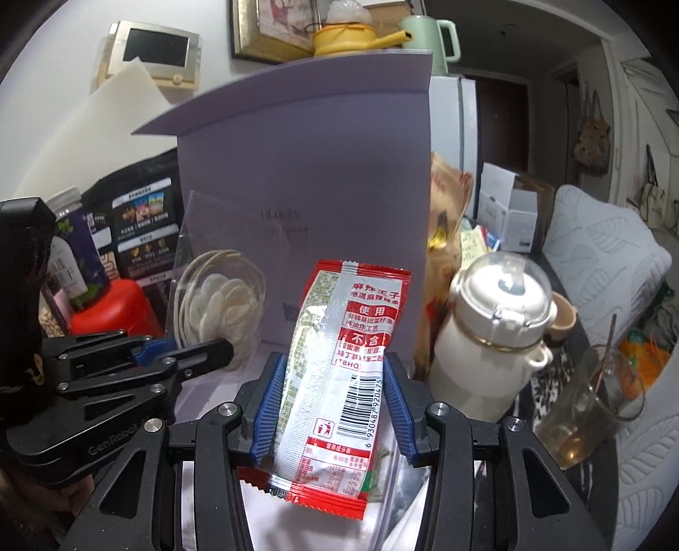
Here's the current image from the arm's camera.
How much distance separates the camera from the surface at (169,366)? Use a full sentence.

By my estimate, the surface at (169,366) is 108 mm from the camera.

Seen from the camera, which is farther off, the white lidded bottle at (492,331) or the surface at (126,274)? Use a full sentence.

Looking at the white lidded bottle at (492,331) and the surface at (126,274), the one further back is the surface at (126,274).

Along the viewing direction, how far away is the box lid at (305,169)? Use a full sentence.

Seen from the camera, the box lid at (305,169) lies at a depth of 171 mm.

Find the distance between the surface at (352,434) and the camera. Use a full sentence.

Relative to the camera, the surface at (352,434) sits at a depth of 93 mm.

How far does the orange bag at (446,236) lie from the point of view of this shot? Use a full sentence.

By my estimate, the orange bag at (446,236) is 173 mm from the camera.

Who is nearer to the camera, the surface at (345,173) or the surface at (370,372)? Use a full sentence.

In this photo, of the surface at (345,173) and the surface at (370,372), the one closer to the camera is the surface at (370,372).

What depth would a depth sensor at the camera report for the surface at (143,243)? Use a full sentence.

The camera sees the surface at (143,243) at a depth of 235 mm.

